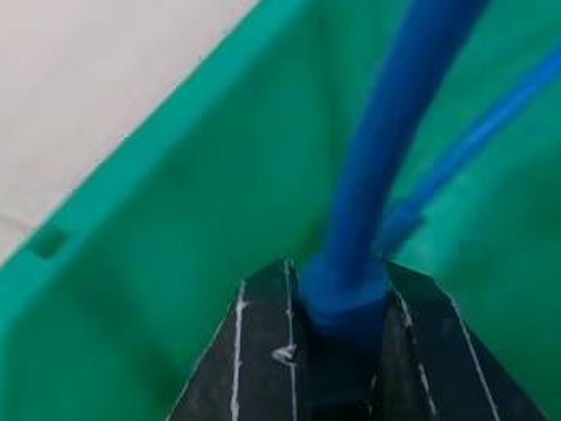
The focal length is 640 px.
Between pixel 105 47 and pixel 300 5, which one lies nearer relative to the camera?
pixel 300 5

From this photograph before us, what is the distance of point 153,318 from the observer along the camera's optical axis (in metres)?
0.137

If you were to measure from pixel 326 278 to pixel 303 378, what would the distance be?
1.6 centimetres

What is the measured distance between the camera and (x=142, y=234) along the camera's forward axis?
0.128 meters

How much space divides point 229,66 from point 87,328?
0.205ft

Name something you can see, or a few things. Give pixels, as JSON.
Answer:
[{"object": "blue cable", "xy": [440, 70]}]

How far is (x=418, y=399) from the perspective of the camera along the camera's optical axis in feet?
0.214

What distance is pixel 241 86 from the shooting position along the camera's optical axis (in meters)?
0.139

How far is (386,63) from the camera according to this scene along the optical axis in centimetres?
6.3

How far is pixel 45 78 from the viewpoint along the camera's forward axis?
27.5 cm

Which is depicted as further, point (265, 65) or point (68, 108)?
point (68, 108)

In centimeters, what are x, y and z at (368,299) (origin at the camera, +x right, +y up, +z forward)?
(1.1, -1.1, 7.7)

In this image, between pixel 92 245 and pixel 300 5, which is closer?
pixel 92 245

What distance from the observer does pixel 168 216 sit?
13.2 cm

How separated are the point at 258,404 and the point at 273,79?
97 millimetres

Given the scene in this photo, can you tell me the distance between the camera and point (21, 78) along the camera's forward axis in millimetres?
278

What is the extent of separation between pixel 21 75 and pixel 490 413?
266mm

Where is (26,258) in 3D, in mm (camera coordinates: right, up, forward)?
(-46, -9, 115)
